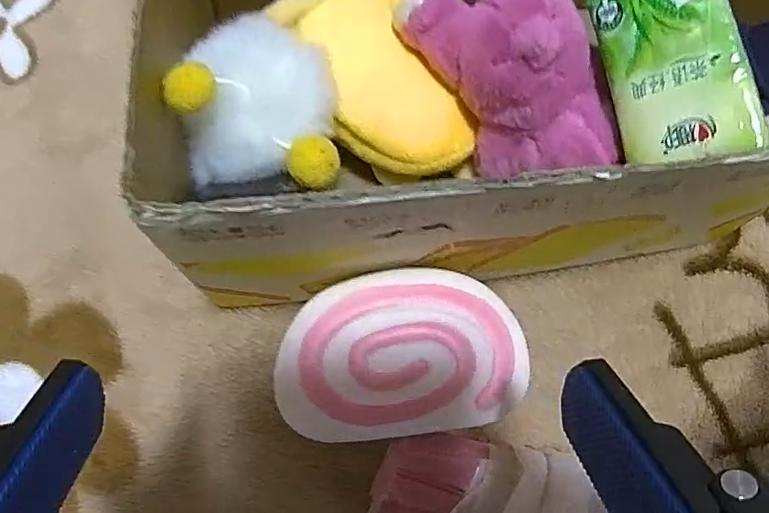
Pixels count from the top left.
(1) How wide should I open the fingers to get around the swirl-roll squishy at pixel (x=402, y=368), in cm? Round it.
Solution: 5 cm.
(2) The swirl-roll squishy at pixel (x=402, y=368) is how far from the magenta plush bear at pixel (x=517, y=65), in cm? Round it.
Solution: 10 cm.
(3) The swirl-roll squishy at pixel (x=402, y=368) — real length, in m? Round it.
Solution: 0.08 m.
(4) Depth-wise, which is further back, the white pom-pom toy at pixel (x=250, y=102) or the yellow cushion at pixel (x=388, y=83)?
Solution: The yellow cushion.
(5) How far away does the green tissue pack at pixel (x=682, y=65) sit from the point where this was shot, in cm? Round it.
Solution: 15 cm.
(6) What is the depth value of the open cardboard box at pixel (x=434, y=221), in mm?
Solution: 142 mm.
